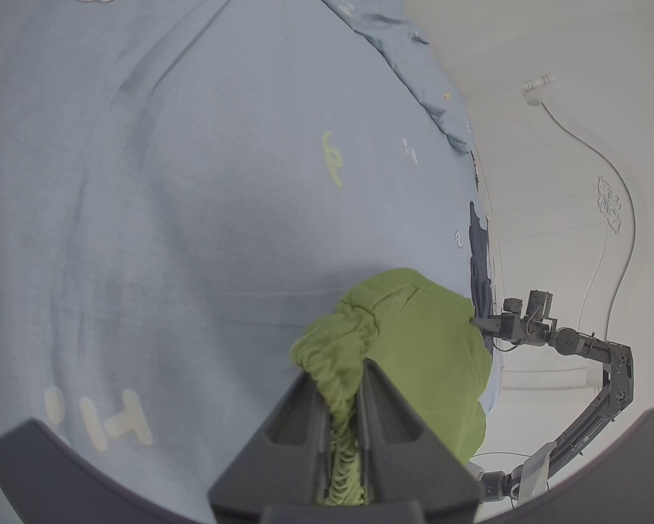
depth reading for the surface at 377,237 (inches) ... 8.4
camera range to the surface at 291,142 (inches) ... 6.0
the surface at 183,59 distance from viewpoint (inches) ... 3.7
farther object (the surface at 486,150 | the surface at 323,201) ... surface at 486,150
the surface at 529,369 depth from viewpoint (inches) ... 25.2
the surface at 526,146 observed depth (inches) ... 27.5
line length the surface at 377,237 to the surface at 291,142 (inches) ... 4.6
